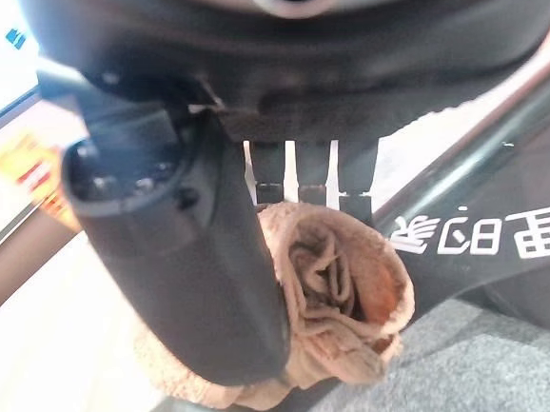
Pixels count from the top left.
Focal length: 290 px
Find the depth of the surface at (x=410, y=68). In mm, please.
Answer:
48 mm.
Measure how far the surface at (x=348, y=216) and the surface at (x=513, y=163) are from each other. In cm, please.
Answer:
12.9 cm.
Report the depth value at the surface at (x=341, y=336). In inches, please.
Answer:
3.2 in.
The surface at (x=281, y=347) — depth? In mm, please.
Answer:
73 mm.
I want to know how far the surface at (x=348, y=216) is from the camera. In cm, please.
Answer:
9.1 cm.
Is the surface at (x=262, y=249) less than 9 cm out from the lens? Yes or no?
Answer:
Yes.
